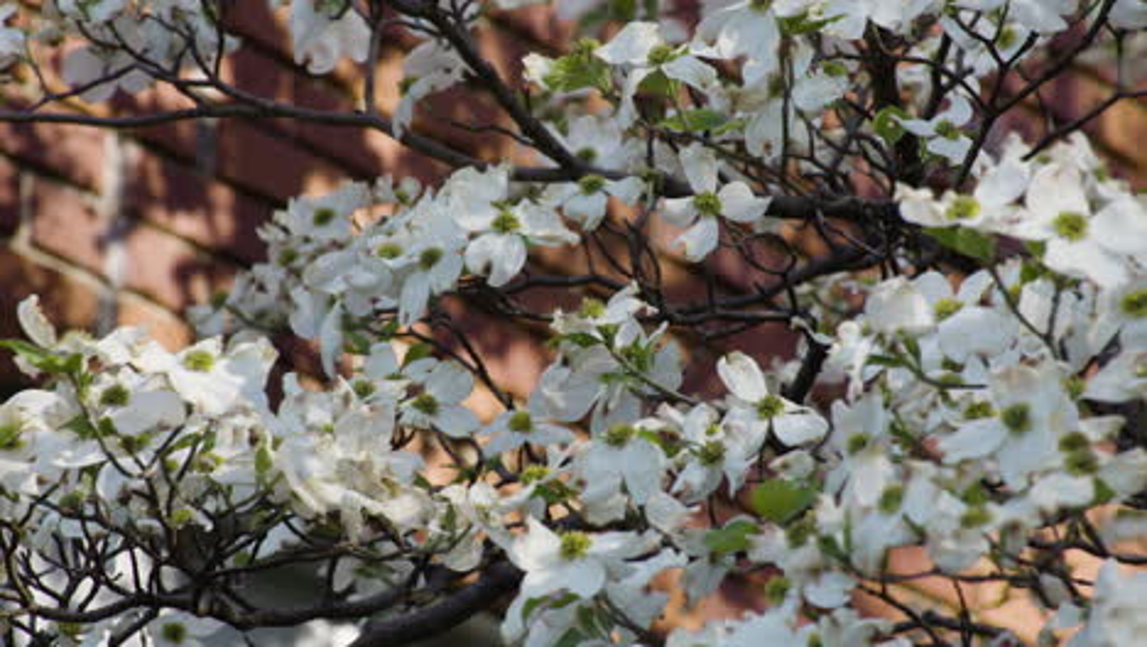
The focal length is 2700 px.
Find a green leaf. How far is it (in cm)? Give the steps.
Position in the image: (966, 241)
Edges: (925, 231), (993, 251)
Apparent span = √((993 − 925)² + (251 − 231)²) = 71 px
True span ≈ 4.4 cm
Distance from the camera = focal length × true span ÷ apparent span = 2700 × 4.4 ÷ 71 = 167.3 cm
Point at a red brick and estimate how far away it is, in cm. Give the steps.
Position in the image: (140, 248)
Edges: (33, 211), (216, 287)
Apparent span = √((216 − 33)² + (287 − 211)²) = 198 px
True span ≈ 19.0 cm
Distance from the camera = focal length × true span ÷ apparent span = 2700 × 19.0 ÷ 198 = 259.1 cm
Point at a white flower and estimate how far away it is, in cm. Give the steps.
Position in the image: (1018, 422)
Edges: (947, 461), (1062, 383)
Apparent span = √((1062 − 947)² + (461 − 383)²) = 139 px
True span ≈ 8.2 cm
Distance from the camera = focal length × true span ÷ apparent span = 2700 × 8.2 ÷ 139 = 159.3 cm
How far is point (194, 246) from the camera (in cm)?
262.1
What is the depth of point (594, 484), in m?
1.845
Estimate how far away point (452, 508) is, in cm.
186.4
